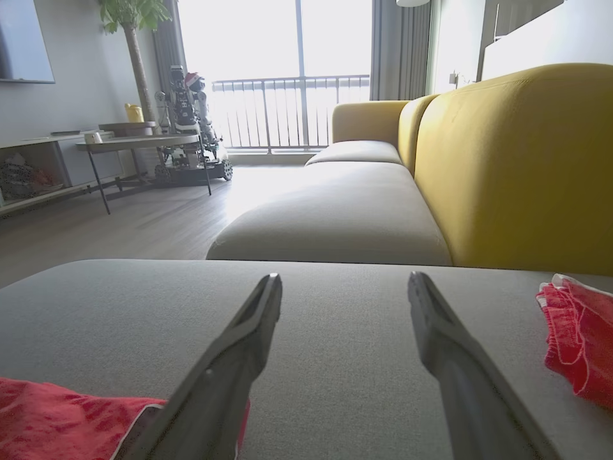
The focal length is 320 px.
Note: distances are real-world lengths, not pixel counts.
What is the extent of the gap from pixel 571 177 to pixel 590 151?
4.7 centimetres

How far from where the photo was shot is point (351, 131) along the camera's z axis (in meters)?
2.581

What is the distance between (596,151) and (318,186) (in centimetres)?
74.5

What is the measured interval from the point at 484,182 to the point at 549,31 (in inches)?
29.43

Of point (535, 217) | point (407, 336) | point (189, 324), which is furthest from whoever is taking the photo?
point (535, 217)

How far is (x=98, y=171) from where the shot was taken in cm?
253.5

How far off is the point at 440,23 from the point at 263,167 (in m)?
2.077

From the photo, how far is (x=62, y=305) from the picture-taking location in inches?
17.80

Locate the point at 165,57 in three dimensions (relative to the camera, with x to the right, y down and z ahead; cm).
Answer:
(-160.4, -197.9, 372.0)

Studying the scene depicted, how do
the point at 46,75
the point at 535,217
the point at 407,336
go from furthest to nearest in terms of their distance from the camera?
1. the point at 46,75
2. the point at 535,217
3. the point at 407,336

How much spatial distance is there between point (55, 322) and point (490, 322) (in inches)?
20.55

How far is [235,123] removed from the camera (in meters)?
3.870

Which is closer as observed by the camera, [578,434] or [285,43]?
[578,434]

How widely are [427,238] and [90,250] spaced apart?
170.7 centimetres

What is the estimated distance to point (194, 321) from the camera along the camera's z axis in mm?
380

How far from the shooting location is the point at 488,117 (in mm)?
541

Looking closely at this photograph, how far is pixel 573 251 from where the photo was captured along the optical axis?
50.8cm

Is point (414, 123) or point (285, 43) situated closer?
point (414, 123)

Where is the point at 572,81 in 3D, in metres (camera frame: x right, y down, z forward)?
(0.423, -0.237, 0.450)

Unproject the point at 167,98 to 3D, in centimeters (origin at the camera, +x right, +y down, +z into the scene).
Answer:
(-117.5, -112.3, 277.8)

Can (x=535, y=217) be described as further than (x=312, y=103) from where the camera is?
No

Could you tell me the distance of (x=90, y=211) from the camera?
235.6 cm

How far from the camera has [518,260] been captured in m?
0.550
